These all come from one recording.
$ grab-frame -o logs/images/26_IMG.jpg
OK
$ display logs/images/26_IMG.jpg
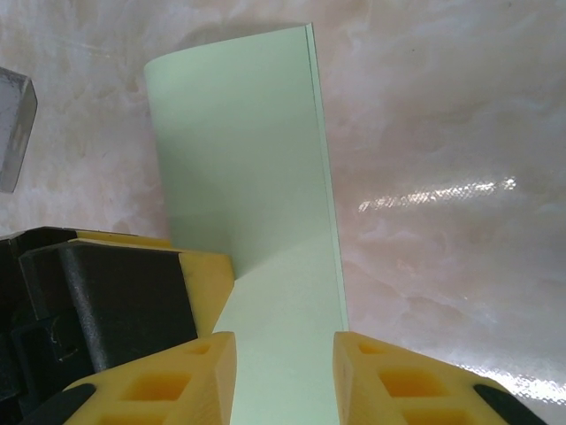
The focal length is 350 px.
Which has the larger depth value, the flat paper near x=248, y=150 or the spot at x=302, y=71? The flat paper near x=248, y=150
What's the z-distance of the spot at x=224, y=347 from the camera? 3.1 inches
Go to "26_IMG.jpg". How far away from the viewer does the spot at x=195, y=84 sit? 7.5 inches
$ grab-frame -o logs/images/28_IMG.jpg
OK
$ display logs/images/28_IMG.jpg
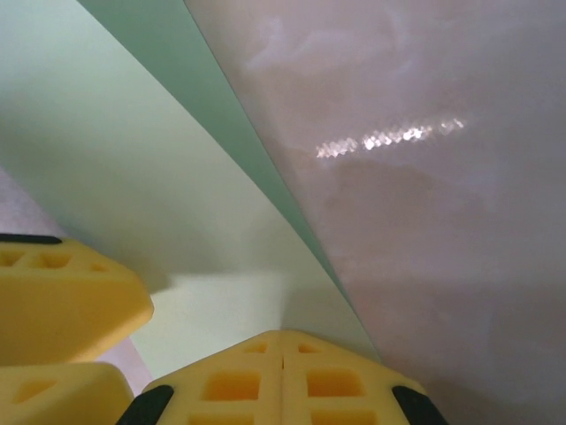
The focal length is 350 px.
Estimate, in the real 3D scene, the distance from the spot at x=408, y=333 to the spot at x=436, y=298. 0.4 inches
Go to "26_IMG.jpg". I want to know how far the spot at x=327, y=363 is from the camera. 6.4 inches
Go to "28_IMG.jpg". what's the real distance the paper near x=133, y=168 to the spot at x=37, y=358 2.2 inches
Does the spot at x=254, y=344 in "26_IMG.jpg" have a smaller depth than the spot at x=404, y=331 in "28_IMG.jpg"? No
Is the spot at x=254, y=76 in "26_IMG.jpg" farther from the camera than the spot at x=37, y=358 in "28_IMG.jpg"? Yes
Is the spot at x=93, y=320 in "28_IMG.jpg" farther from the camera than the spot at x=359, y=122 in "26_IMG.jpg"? No
